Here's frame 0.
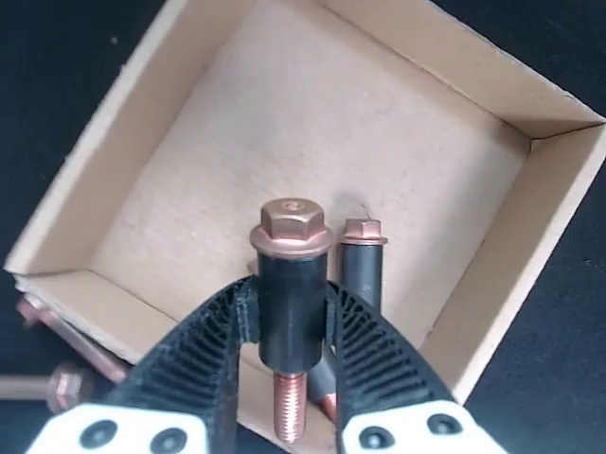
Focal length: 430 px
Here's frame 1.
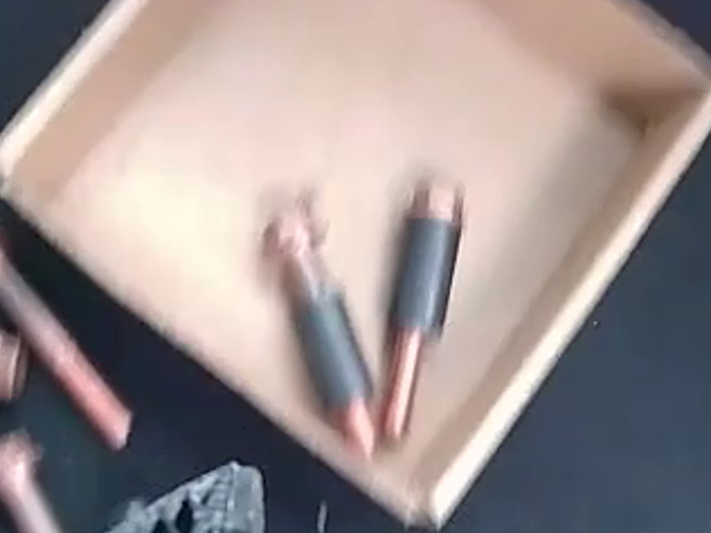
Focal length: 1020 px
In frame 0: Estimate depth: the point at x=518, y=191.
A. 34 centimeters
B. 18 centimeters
B
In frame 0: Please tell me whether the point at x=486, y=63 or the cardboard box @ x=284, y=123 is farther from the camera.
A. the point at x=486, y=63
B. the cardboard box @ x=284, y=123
B
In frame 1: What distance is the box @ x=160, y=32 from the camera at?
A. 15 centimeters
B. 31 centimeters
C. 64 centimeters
B
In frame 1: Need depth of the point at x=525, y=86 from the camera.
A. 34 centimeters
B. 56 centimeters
A
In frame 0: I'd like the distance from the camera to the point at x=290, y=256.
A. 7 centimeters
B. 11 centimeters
B
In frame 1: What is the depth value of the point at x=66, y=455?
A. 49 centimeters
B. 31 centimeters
B
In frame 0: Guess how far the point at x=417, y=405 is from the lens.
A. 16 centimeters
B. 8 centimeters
B
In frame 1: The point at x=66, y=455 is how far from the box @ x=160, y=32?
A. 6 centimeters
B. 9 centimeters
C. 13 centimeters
C
